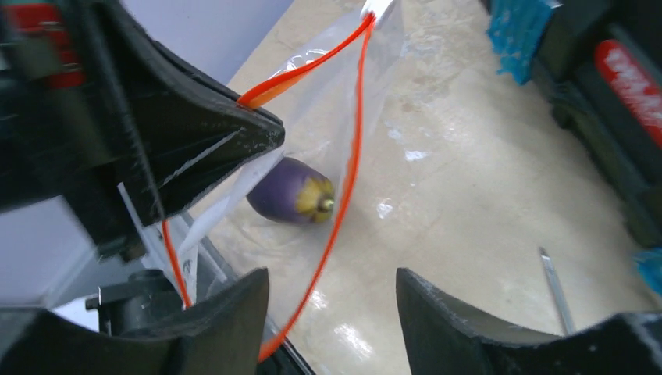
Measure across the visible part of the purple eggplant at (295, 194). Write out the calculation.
Physical span ≈ 6.3 cm
Edge pixels: (278, 222), (313, 169)
Span in the image = √((313 - 278)² + (222 - 169)²) = 64 px
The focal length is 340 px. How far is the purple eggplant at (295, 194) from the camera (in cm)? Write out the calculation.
Distance = focal length · physical span / span in the image = 340 · 6.3 / 64 = 33.5 cm
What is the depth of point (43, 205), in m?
0.483
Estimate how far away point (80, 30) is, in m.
0.083
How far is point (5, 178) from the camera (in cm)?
9.7
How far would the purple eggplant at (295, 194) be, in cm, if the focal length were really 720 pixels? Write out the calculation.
Distance = focal length · physical span / span in the image = 720 · 6.3 / 64 = 70.9 cm
